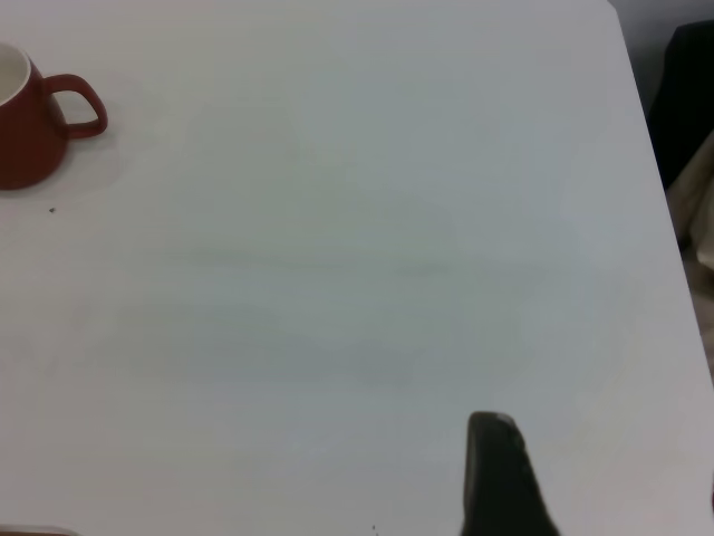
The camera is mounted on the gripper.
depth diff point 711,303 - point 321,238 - 18 cm
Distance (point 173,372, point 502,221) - 28 cm
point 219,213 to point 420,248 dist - 16 cm
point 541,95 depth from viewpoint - 62 cm
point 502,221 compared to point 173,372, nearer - point 173,372
